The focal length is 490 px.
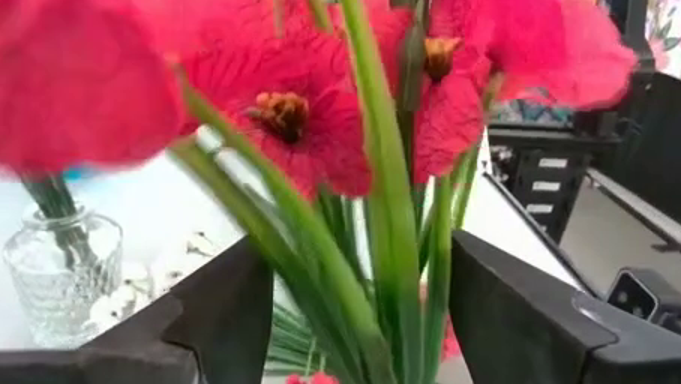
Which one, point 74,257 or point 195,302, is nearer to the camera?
point 195,302

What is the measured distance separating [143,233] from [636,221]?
2.988 m

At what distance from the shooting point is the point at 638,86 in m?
0.799

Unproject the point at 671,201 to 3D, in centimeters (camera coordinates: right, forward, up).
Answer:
(181.5, 276.1, -5.0)

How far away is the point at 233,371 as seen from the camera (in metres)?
0.074

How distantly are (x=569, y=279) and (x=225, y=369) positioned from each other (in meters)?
0.501

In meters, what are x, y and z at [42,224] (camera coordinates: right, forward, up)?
(-0.199, 0.314, -0.022)

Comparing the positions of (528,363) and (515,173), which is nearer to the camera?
(528,363)

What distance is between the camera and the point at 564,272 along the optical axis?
0.517m

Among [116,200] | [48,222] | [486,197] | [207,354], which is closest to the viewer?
[207,354]

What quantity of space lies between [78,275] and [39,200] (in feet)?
0.183

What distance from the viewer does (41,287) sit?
0.312 metres

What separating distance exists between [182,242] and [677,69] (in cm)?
300.6

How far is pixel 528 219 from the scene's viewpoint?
23.99 inches

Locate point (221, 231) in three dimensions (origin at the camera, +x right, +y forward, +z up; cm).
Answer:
(-12.4, 50.1, -4.1)

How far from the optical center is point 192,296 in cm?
7.3

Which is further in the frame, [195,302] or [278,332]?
[278,332]

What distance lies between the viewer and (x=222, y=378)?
69 millimetres

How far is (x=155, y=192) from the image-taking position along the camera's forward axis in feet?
1.842

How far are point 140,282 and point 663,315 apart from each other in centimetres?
42.3

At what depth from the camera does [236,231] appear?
0.507 meters

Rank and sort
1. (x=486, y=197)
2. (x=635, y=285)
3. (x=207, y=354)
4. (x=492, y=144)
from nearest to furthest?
1. (x=207, y=354)
2. (x=635, y=285)
3. (x=486, y=197)
4. (x=492, y=144)
